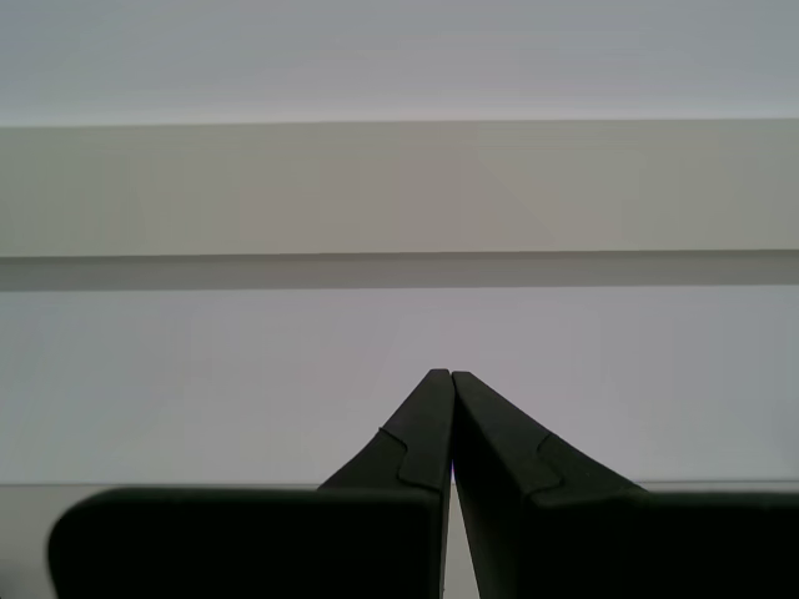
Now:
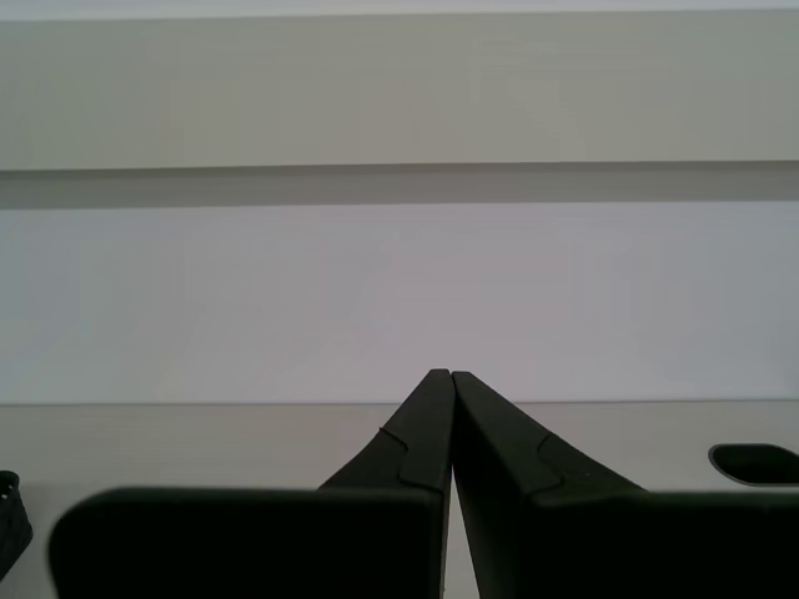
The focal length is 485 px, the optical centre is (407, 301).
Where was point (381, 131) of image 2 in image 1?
[381, 223]
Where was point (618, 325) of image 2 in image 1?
[619, 404]
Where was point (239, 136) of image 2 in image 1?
[240, 227]
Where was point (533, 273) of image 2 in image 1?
[533, 355]
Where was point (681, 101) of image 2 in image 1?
[676, 196]
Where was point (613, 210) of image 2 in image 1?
[612, 293]
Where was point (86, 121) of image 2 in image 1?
[91, 213]
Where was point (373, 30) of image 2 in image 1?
[374, 131]
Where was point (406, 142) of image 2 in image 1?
[406, 234]
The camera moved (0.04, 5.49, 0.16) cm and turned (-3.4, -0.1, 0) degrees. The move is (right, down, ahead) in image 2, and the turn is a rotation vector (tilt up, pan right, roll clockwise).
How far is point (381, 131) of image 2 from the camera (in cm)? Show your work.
In image 1: (381, 223)
Lens distortion: small
Corrected for the turn = (381, 223) rotated by (3.4, 0.1, 0) degrees = (382, 193)
Shift in y = 193 - 131 = 62 px
Pixels from centre = 193 - 301 = -108 px
Depth = (focal length * move down - pixels from centre * move ahead) / shift = (485 * 5.49 - (-108) * 0.16) / 62 = (2662.65 - (-17.28)) / 62 = 2679.93 / 62 = 43.2 cm
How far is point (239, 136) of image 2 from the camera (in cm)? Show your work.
In image 1: (240, 227)
Lens distortion: small
Corrected for the turn = (240, 227) rotated by (3.4, 0.1, 0) degrees = (239, 197)
Shift in y = 197 - 136 = 61 px
Pixels from centre = 197 - 301 = -104 px
Depth = (focal length * move down - pixels from centre * move ahead) / shift = (485 * 5.49 - (-104) * 0.16) / 61 = (2662.65 - (-16.64)) / 61 = 2679.29 / 61 = 43.9 cm
